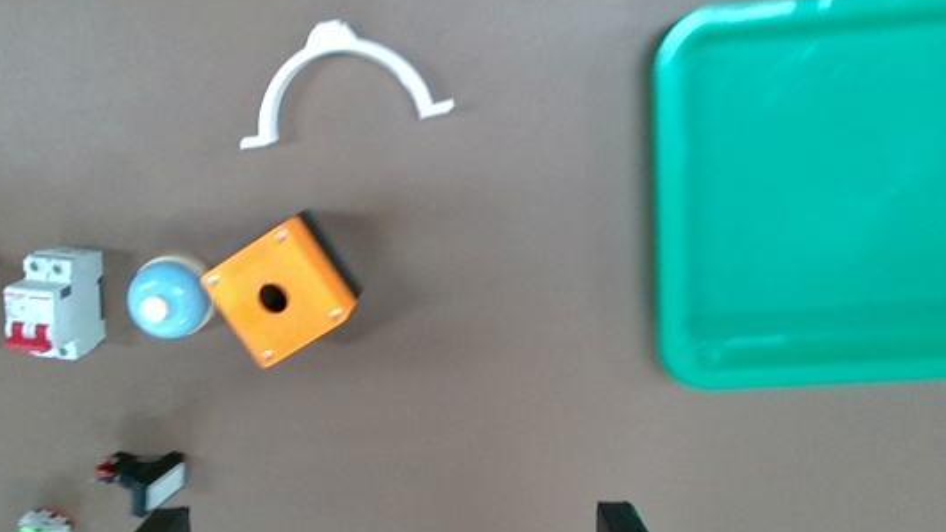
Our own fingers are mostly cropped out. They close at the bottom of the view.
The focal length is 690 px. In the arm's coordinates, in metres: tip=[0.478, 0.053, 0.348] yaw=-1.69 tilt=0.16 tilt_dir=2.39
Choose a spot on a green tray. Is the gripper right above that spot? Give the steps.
Green tray: at (829, 125)
Spot straight below the gripper: (467, 228)
Offset right in the picture: about 0.248 m
Offset up in the picture: about 0.073 m
Picture right, in the arm's axes = (cos(yaw), sin(yaw)) = (cos(-1.69), sin(-1.69)) = (-0.119, -0.993)
Picture up, in the arm's axes = (-sin(yaw), cos(yaw)) = (0.993, -0.119)
Move = offset right * picture right + offset up * picture up = 0.248 * (-0.119, -0.993) + 0.073 * (0.993, -0.119) = (0.043, -0.255) m
New position = tip + move = (0.478, 0.053) + (0.043, -0.255) = (0.521, -0.202) m
Distance to move = sqrt(0.043^2 + (-0.255)^2) = 0.259 m
Lined up (within 0.02 m)? 0.259 >= 0.02, so no
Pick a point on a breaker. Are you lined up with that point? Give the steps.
Breaker: at (54, 308)
Spot straight below the gripper: (467, 228)
Offset right in the picture: about -0.287 m
Offset up in the picture: about -0.045 m
Picture right, in the arm's axes = (cos(yaw), sin(yaw)) = (cos(-1.69), sin(-1.69)) = (-0.119, -0.993)
Picture up, in the arm's axes = (-sin(yaw), cos(yaw)) = (0.993, -0.119)
Move = offset right * picture right + offset up * picture up = -0.287 * (-0.119, -0.993) + (-0.045) * (0.993, -0.119) = (-0.011, 0.290) m
New position = tip + move = (0.478, 0.053) + (-0.011, 0.290) = (0.467, 0.343) m
Distance to move = sqrt((-0.011)^2 + 0.290^2) = 0.290 m
Lined up (within 0.02 m)? 0.290 >= 0.02, so no
